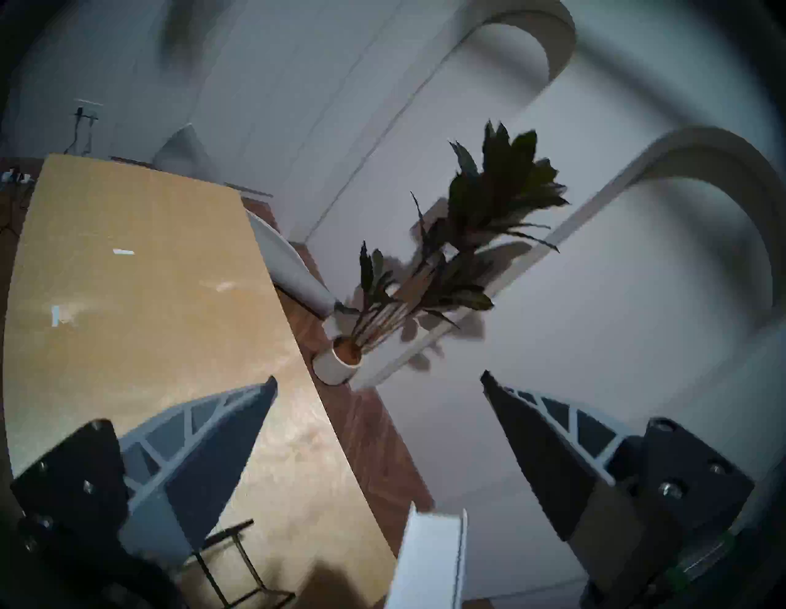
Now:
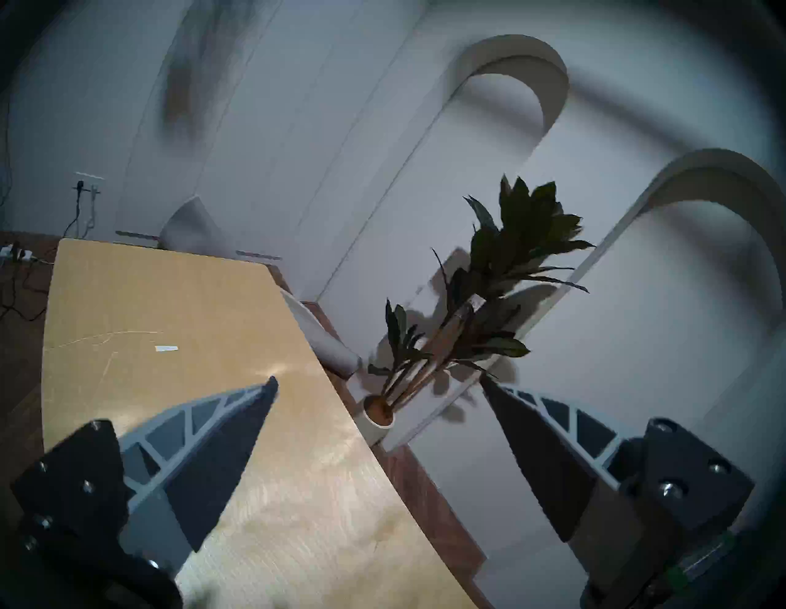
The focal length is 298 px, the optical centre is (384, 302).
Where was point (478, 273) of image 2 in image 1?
[453, 222]
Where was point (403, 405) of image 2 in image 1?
[372, 348]
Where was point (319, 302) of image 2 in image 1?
[307, 244]
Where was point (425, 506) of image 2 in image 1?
[382, 445]
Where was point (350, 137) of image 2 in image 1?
[351, 75]
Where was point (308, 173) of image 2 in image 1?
[305, 108]
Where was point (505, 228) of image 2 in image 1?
[484, 175]
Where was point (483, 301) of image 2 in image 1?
[456, 252]
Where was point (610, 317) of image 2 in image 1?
[584, 285]
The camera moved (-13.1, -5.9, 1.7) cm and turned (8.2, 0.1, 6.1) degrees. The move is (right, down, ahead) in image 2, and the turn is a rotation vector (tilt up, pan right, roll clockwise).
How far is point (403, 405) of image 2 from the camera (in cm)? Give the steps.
Match in image 1: (372, 348)
Lens distortion: small
Corrected for the turn = (372, 348) rotated by (-8.2, -0.1, -6.1) degrees = (379, 394)
Disparity in x = 379 - 403 = -24 px
Pixels from centre = 379 - 384 = -5 px
Depth = (focal length × move right - pixels from centre × move ahead) / disparity = (298 × (-13.1) - (-5) × 1.7) / (-24) = (-3903.8 - (-8.5)) / (-24) = -3895.3 / (-24) = 162.3 cm
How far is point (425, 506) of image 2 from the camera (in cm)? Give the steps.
Match in image 1: (382, 445)
Lens distortion: too large to triangulate
Depth ≈ 150.8 cm
